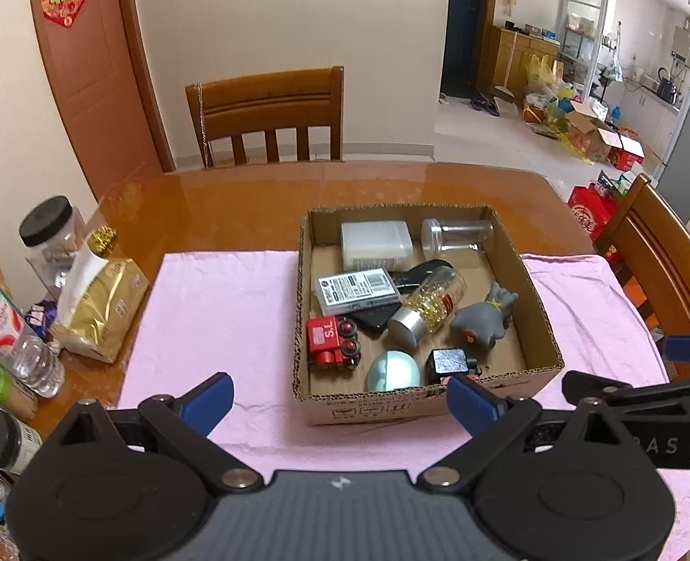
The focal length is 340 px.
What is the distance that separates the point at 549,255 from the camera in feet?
1.562

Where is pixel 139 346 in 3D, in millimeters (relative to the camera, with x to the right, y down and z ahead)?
(-256, 80, 367)

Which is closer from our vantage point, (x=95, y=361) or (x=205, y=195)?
(x=95, y=361)

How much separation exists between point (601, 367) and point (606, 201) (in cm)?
155.1

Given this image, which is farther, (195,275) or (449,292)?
(195,275)

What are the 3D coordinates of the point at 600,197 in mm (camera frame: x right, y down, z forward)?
(1334, -452, 1393)

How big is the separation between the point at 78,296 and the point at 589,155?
3.448 metres

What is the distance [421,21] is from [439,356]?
1974 mm

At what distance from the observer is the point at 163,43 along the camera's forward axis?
146.7cm

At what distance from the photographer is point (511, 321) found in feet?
1.216

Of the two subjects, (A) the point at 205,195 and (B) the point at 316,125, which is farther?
(B) the point at 316,125

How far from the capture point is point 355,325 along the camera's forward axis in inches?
13.32

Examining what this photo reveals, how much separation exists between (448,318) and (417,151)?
203.3 cm

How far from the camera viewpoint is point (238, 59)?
5.374ft

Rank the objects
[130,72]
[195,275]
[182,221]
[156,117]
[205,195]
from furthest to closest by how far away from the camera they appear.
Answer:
1. [156,117]
2. [130,72]
3. [205,195]
4. [182,221]
5. [195,275]

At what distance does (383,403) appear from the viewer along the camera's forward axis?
27.3cm

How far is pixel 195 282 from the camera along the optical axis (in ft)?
1.422

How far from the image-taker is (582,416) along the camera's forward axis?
0.241 ft

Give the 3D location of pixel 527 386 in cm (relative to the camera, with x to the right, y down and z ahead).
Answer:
(17.5, 10.0, 28.4)

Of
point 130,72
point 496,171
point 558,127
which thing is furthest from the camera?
point 558,127

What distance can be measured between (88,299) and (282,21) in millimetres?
1868

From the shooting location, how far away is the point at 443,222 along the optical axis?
41.6 centimetres

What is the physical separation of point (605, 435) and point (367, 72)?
211.7 centimetres
